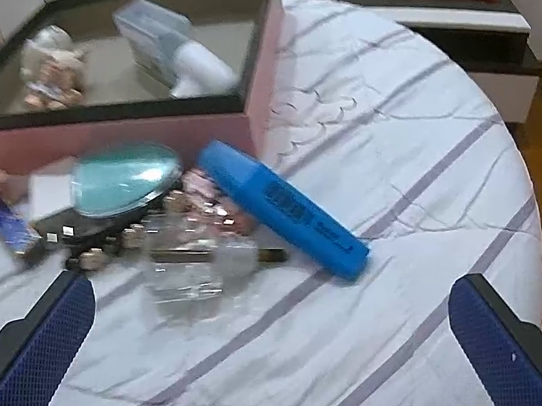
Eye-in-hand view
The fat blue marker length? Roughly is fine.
Measured along its longest side, the fat blue marker is about 11cm.

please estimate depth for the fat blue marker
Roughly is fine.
The fat blue marker lies at roughly 22cm from the camera.

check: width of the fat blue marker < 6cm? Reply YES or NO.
YES.

